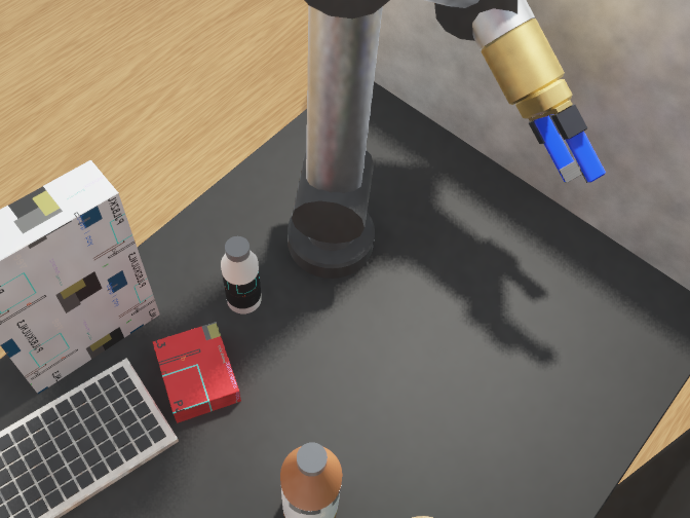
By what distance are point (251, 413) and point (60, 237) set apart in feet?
1.089

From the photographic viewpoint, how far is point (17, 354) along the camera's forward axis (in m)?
0.893

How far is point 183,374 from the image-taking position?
3.175ft

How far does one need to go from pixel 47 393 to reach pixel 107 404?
0.278ft

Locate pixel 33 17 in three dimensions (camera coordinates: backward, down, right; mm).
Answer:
(-2604, -802, -1037)

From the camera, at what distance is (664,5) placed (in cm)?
84.6

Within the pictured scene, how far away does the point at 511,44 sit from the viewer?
87.4 centimetres

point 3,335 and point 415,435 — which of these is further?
point 415,435

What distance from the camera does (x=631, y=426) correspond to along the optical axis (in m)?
0.997

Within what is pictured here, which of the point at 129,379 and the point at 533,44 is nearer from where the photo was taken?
the point at 533,44

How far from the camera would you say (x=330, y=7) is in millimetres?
696

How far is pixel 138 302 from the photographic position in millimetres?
989

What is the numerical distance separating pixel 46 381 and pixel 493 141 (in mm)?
715

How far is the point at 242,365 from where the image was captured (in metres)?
1.016

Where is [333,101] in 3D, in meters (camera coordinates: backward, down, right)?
(-0.819, -0.166, -0.012)

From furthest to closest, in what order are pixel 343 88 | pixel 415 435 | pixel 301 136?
pixel 301 136 → pixel 415 435 → pixel 343 88

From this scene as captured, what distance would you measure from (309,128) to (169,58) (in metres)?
1.805
